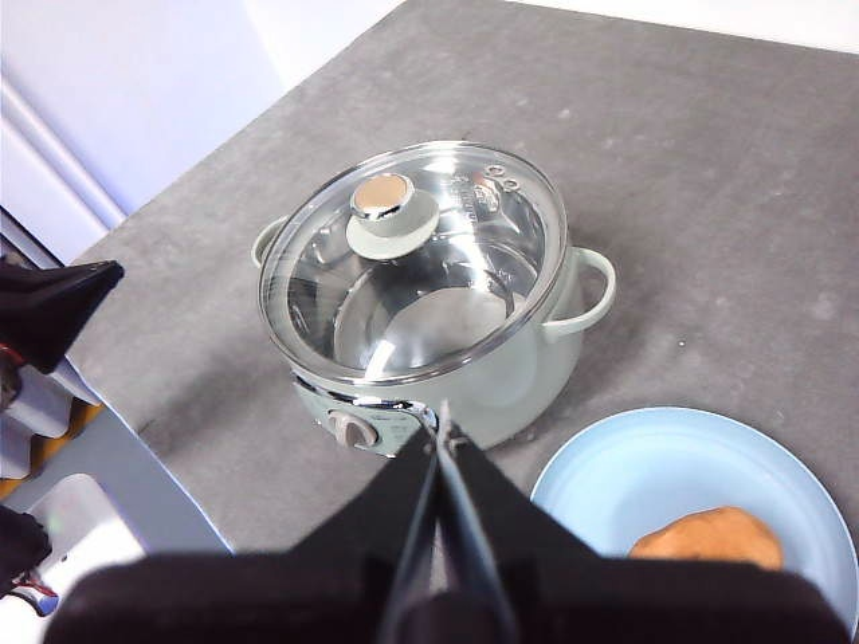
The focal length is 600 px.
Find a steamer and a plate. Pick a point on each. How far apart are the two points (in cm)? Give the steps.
Steamer: pixel (524, 377), depth ≈ 43.4 cm
Plate: pixel (644, 470), depth ≈ 44.3 cm
Difference in the image plane ≈ 11.2 cm
Depth difference = 44.3 − 43.4 = 0.9 cm
Total distance = √(difference in the image plane² + depth difference²) = √(11.2² + 0.9²) = 11.2 cm
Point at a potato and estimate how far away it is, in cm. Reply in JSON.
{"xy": [708, 538], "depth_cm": 35.9}
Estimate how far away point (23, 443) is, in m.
1.573
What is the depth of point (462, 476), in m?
0.102
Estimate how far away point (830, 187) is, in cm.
55.4
